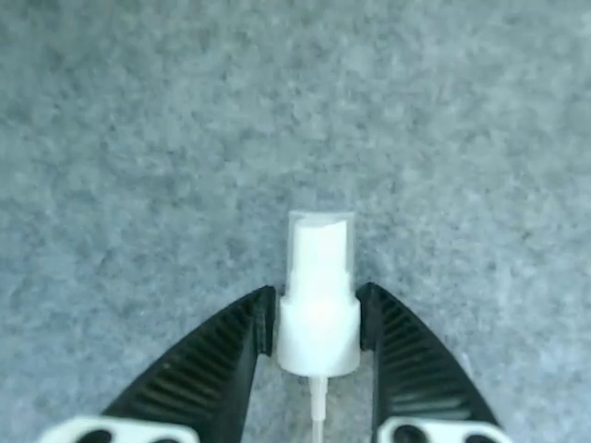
Would you say point (x=338, y=317) or point (x=105, y=180) is farther from the camera? point (x=105, y=180)
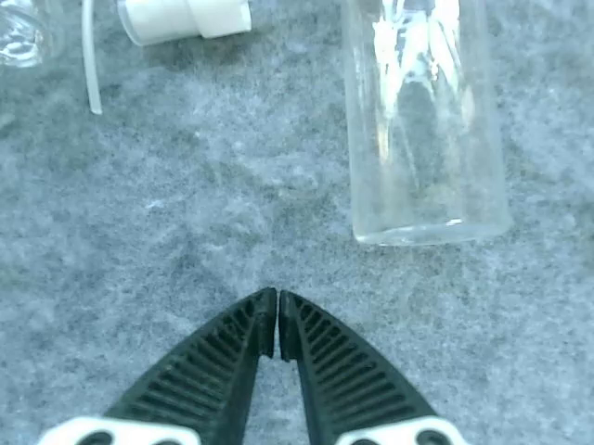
Would you say point (x=255, y=352) or point (x=44, y=413) is farther from the camera? point (x=44, y=413)
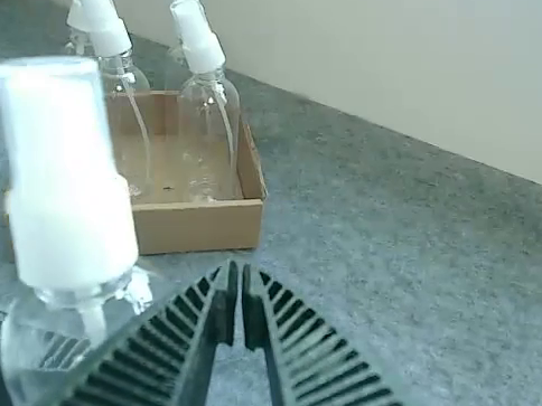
Would you say point (x=437, y=161) or point (x=195, y=60) is farther from the camera? point (x=437, y=161)
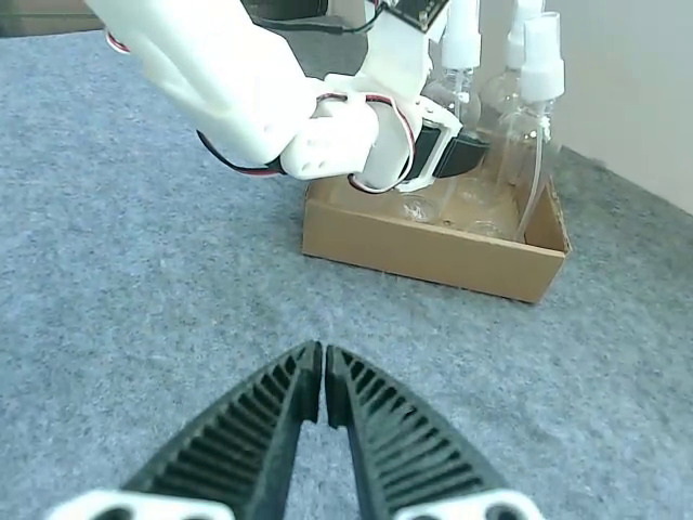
Would you say point (x=547, y=336) or point (x=244, y=67) is farther from the camera? point (x=547, y=336)
